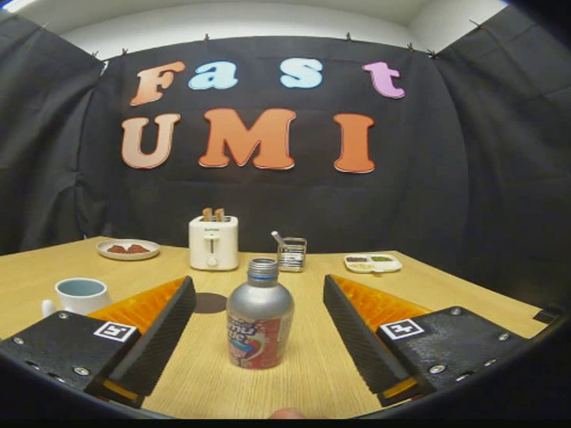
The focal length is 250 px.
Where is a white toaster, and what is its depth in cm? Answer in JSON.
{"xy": [213, 242], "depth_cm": 66.4}
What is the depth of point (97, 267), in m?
0.59
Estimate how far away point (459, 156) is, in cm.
80.5
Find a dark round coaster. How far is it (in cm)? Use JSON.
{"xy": [210, 303], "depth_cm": 44.9}
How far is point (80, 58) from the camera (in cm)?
88.8
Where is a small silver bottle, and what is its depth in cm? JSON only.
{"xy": [259, 316], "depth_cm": 22.4}
